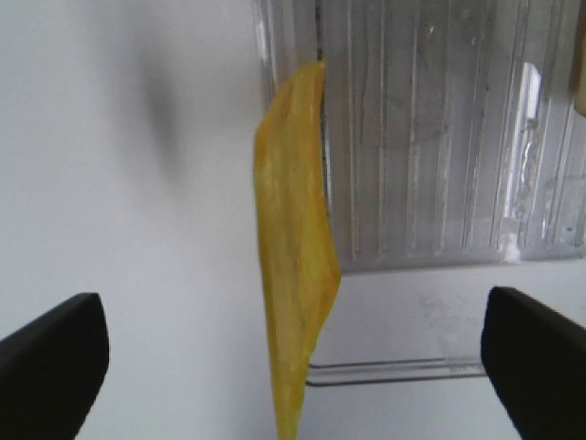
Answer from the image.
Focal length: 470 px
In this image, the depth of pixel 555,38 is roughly 6 inches.
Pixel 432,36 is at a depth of 6 inches.
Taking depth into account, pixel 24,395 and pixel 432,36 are 6 inches apart.
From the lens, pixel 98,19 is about 6 inches away.
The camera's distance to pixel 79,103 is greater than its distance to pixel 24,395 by 3 inches.
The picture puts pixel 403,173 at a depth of 7 inches.
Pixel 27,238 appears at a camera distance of 7 inches.
